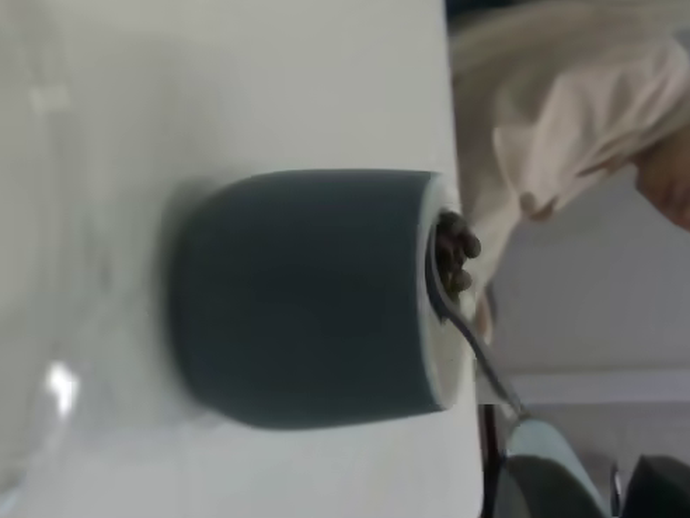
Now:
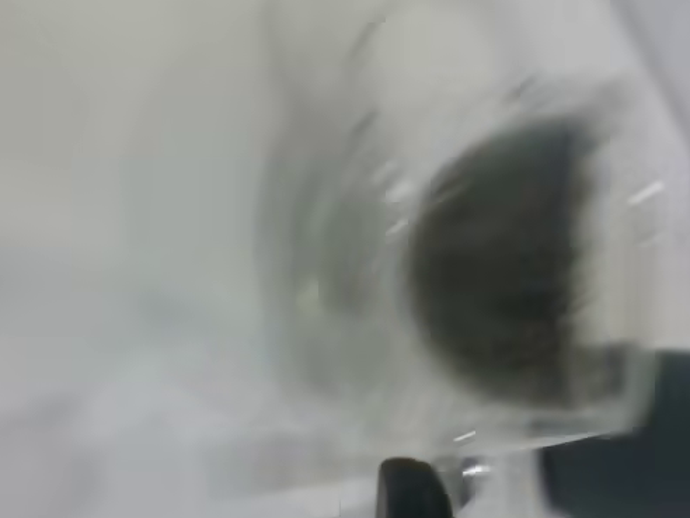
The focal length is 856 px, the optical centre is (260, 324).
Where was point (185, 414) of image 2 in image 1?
out of view
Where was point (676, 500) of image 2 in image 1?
[337, 396]
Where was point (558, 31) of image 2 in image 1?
out of view
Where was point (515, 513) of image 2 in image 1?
[131, 446]
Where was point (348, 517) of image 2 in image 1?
out of view
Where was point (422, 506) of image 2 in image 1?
on the gripper
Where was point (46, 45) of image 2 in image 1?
out of view
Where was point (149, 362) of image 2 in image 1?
out of view
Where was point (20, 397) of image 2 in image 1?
out of view
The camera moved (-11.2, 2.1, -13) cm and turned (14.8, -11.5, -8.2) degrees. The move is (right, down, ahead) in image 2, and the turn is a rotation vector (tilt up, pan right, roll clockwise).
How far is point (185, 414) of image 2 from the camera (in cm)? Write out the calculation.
In image 1: out of view, so can't triangulate
Depth ≈ 20.4 cm
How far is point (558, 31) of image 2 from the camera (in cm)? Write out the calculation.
In image 1: out of view, so can't triangulate
Depth ≈ 47.7 cm
